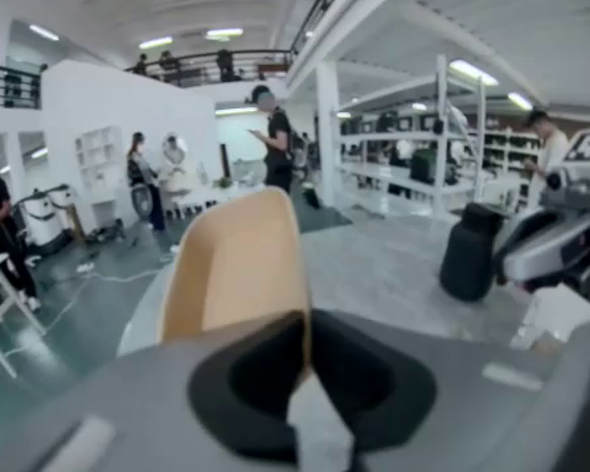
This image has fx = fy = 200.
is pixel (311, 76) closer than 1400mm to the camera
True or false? false
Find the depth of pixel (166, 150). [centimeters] roughly 299.6cm
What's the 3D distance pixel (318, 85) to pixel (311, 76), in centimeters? roughly 63.8cm
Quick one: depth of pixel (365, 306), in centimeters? roughly 42.1cm
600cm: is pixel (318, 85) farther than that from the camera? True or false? false
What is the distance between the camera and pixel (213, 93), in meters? roughly 3.792m
